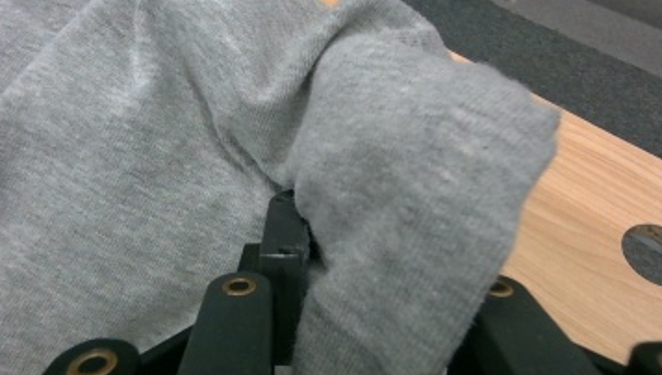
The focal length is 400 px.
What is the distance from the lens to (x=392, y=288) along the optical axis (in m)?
0.067

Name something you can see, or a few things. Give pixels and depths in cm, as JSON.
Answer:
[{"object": "garment", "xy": [101, 188], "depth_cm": 11.3}]

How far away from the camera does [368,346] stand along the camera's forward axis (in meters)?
0.068

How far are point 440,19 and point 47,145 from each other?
1.437m

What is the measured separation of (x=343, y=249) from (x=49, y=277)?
0.082m

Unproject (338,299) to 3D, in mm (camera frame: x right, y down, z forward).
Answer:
(1, 20, 73)

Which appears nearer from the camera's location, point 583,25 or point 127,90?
point 127,90

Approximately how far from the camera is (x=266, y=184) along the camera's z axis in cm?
12.8

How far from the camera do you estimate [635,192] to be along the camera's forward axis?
33.4 cm

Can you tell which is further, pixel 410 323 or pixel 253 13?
pixel 253 13

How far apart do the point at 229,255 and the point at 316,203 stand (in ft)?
0.153

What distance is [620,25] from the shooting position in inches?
51.95

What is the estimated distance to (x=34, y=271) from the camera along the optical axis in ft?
0.332

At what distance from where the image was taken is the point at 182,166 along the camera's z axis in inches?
4.88

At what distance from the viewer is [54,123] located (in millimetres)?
114

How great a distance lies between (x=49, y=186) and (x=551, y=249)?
0.319 metres

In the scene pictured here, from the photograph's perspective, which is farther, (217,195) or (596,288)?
(596,288)

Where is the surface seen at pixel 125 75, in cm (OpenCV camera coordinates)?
(-6.6, -3.6, 12.5)
